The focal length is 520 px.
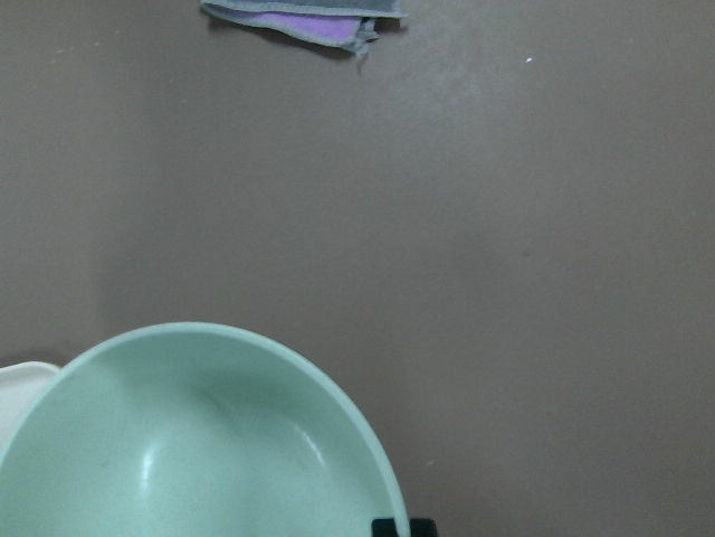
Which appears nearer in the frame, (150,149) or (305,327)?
(305,327)

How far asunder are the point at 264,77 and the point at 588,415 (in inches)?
11.43

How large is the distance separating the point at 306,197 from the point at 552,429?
0.204m

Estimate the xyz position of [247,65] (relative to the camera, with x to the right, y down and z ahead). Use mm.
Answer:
(-74, -133, 343)

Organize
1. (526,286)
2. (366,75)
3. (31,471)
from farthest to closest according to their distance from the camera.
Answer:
(366,75), (526,286), (31,471)

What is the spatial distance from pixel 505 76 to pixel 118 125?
0.841 feet

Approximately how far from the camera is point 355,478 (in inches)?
8.22

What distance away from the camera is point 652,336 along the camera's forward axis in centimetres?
30.0

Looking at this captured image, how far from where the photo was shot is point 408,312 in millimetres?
317

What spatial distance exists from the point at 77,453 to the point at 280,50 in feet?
0.862

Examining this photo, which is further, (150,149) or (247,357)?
(150,149)

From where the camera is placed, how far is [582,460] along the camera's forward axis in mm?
298

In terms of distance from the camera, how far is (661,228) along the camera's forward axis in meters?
0.304

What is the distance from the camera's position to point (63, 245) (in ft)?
1.138

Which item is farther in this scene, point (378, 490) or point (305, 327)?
point (305, 327)

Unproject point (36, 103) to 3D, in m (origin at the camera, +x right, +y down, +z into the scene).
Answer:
(-0.224, -0.113, 0.358)

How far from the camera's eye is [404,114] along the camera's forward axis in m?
0.328

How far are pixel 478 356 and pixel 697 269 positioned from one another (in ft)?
0.447

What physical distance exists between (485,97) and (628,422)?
21.1 cm

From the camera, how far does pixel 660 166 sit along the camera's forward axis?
307 millimetres

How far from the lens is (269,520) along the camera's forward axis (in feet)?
0.685

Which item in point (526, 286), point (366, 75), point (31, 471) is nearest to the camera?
point (31, 471)

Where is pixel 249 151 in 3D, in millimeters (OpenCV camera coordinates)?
(-71, -75, 337)
